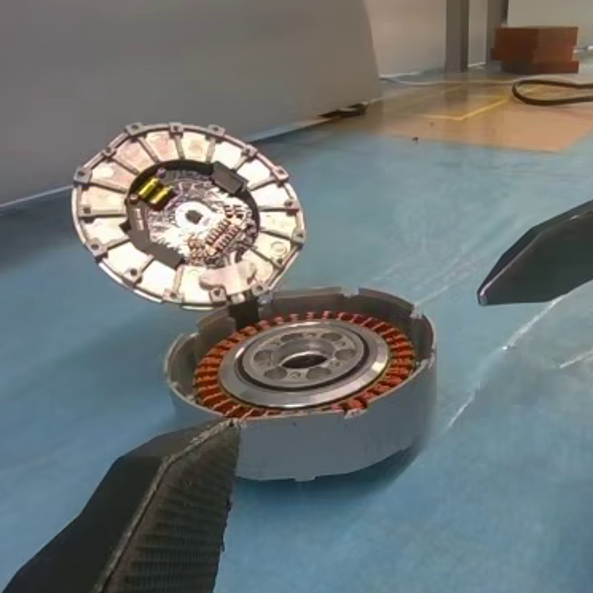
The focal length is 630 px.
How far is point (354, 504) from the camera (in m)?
0.209
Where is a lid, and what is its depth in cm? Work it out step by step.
Pixel: (188, 219)
Edges: (74, 215), (302, 215)
Apparent span = 302 - 74 = 228 px
Actual span: about 8.9 cm
Depth = focal length * actual span / apparent span = 630 * 8.9 / 228 = 24.6 cm
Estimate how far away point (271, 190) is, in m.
0.269
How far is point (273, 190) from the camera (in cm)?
27.0
